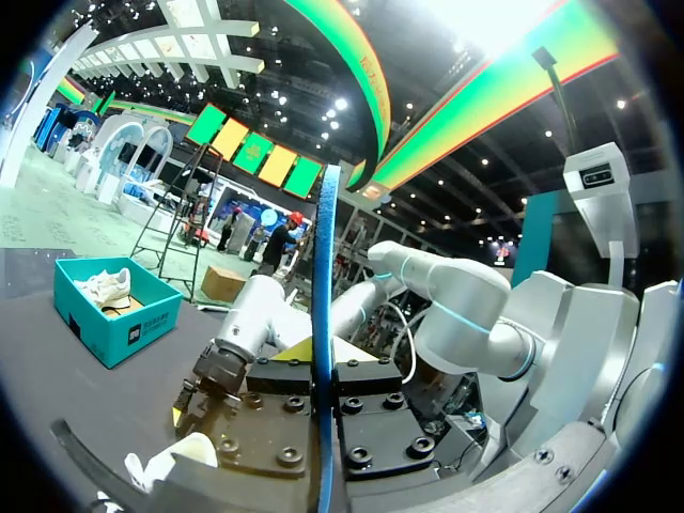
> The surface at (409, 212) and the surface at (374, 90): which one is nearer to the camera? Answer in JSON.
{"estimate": "surface at (374, 90)"}
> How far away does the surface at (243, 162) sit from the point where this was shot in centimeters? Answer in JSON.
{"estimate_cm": 628}
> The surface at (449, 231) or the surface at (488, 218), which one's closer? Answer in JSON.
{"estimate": "surface at (488, 218)"}
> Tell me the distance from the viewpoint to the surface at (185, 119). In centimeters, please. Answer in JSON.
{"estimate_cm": 496}
